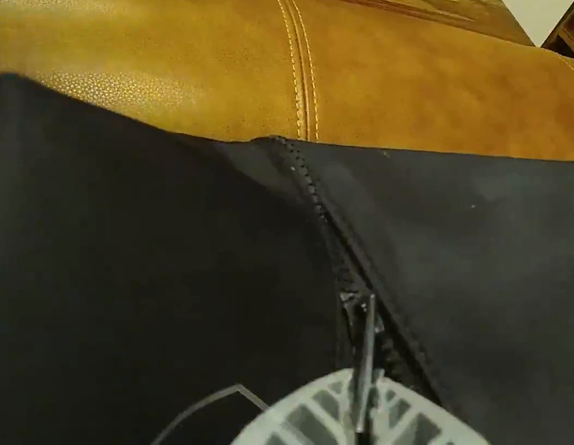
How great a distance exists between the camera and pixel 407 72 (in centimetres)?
36.7

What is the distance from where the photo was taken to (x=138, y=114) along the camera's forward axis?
0.972 feet

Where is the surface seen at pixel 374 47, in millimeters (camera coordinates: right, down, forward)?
(59, -124, 367)

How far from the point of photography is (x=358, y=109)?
34.0 cm

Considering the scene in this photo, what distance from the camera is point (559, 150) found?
0.400m

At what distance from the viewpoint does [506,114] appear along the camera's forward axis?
38.8 cm

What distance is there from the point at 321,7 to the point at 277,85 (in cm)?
9.1

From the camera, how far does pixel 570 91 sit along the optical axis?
43.4cm

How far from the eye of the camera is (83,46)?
29.6cm

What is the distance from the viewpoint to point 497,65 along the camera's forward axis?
1.344ft

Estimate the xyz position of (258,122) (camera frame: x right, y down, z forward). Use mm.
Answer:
(-18, -59, 315)

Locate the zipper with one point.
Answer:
(320, 196)
